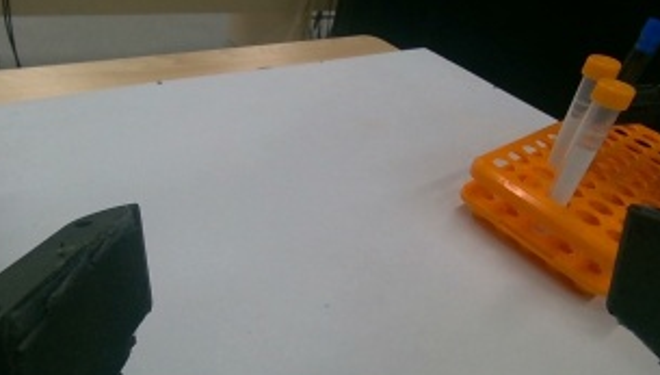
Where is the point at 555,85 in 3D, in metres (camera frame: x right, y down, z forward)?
(0.526, -0.237, 1.107)

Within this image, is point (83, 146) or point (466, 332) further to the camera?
point (83, 146)

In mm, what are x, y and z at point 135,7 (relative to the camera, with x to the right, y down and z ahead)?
(-626, -576, 1534)

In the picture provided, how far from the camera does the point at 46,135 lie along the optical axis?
343mm

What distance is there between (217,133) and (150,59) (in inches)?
7.73

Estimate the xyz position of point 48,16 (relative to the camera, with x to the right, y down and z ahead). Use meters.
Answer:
(-0.827, -0.502, 1.397)

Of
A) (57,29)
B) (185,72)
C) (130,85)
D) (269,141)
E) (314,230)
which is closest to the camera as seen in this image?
(314,230)

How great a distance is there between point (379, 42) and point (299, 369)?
0.592 metres

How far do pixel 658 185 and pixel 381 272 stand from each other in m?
0.241

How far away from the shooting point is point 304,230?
0.316m

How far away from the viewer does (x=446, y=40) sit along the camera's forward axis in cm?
137.9

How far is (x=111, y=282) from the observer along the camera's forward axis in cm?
7.5

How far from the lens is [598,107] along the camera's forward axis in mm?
279

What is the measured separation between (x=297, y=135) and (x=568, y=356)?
0.265m

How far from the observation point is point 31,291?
60 mm

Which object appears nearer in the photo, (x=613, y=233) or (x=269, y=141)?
(x=613, y=233)

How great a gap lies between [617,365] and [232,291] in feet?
0.763

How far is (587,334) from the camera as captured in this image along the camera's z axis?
0.290m

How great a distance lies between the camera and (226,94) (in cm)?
45.0

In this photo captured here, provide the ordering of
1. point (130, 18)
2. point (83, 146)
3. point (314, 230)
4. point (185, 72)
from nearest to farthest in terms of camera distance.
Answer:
point (314, 230)
point (83, 146)
point (185, 72)
point (130, 18)

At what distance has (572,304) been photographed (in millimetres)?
309

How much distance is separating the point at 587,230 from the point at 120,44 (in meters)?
1.743
